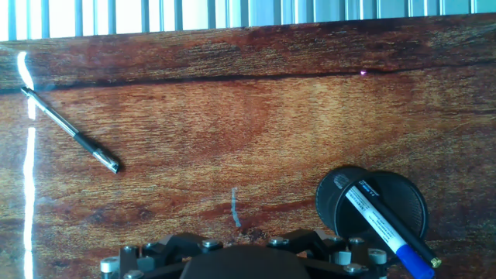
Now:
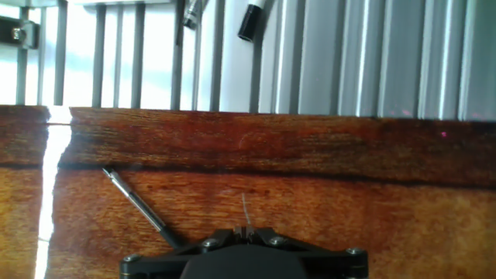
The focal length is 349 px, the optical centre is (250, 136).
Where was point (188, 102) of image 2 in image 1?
[90, 29]
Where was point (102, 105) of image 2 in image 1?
[17, 39]
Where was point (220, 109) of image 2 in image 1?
[117, 32]
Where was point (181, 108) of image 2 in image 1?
[84, 33]
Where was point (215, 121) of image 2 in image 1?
[114, 42]
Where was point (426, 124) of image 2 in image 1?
[285, 28]
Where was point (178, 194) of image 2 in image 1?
[88, 107]
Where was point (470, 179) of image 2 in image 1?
[324, 68]
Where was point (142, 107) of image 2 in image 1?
[51, 36]
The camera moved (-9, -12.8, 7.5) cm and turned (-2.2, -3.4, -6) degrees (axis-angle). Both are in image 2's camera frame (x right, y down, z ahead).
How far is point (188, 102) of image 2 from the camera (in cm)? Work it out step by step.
Match in image 1: (90, 29)
Lens distortion: small
With the camera's turn undone = (90, 29) rotated by (2.2, 3.4, 6) degrees = (125, 2)
Parallax in y = 2 - 102 = -100 px
Pixels from centre = 2 - 136 = -134 px
Depth = (focal length * move down - pixels from centre * move ahead) / parallax = (349 * (-12.8) - (-134) * 7.5) / (-100) = (-4467.2 - (-1005)) / (-100) = -3462.2 / (-100) = 34.6 cm
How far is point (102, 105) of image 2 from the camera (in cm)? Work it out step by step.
Match in image 1: (17, 39)
Lens distortion: small
With the camera's turn undone = (17, 39) rotated by (2.2, 3.4, 6) degrees = (55, 6)
Parallax in y = 6 - 105 = -99 px
Pixels from centre = 6 - 136 = -130 px
Depth = (focal length * move down - pixels from centre * move ahead) / parallax = (349 * (-12.8) - (-130) * 7.5) / (-99) = (-4467.2 - (-975)) / (-99) = -3492.2 / (-99) = 35.3 cm
